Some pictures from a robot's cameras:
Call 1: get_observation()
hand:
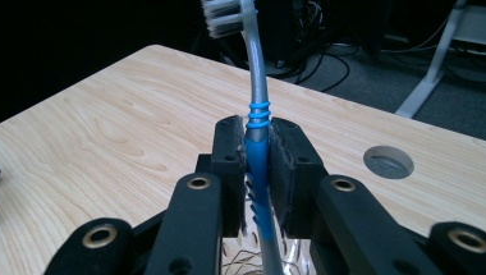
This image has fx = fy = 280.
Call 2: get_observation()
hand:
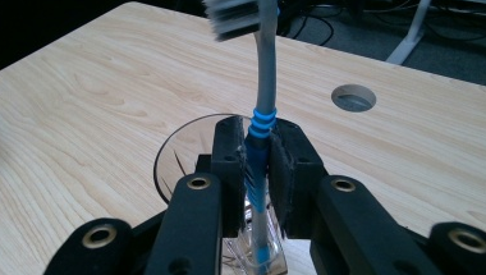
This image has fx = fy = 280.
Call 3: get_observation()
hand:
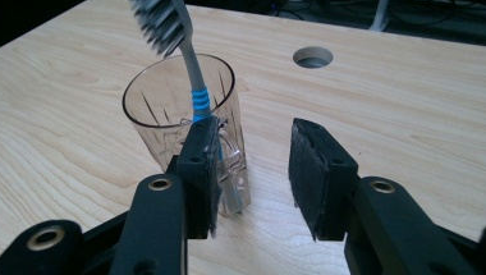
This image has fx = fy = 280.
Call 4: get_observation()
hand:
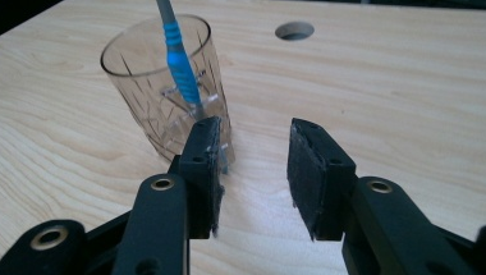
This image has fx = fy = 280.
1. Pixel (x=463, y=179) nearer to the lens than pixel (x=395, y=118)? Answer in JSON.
{"estimate": true}
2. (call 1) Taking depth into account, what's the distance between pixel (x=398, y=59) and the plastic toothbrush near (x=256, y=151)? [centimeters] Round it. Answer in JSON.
{"estimate_cm": 195}
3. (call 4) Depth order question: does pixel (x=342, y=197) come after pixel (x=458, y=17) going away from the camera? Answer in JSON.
{"estimate": false}
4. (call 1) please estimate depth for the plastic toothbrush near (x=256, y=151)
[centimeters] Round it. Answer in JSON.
{"estimate_cm": 10}
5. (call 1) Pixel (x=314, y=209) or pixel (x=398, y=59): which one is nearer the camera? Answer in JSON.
{"estimate": "pixel (x=314, y=209)"}
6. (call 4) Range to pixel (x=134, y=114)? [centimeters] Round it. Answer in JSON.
{"estimate_cm": 20}
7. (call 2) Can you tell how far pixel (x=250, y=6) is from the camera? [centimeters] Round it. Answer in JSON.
{"estimate_cm": 7}
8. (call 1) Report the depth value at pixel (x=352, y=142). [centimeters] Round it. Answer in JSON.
{"estimate_cm": 34}
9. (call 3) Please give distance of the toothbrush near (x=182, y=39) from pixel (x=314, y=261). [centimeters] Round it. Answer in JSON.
{"estimate_cm": 17}
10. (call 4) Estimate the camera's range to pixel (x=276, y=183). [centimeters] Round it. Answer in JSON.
{"estimate_cm": 22}
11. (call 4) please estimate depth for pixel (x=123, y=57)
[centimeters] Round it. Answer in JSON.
{"estimate_cm": 20}
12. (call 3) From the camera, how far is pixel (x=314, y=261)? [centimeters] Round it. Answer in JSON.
{"estimate_cm": 20}
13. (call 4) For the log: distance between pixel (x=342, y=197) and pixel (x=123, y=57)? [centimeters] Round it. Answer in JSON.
{"estimate_cm": 19}
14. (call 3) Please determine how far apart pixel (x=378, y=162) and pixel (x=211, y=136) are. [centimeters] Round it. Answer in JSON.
{"estimate_cm": 20}
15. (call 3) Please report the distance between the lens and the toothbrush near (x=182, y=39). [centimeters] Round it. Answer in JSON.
{"estimate_cm": 11}
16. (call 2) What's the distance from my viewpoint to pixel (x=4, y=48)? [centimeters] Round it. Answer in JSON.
{"estimate_cm": 75}
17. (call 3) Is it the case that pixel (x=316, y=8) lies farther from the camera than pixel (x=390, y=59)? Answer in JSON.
{"estimate": true}
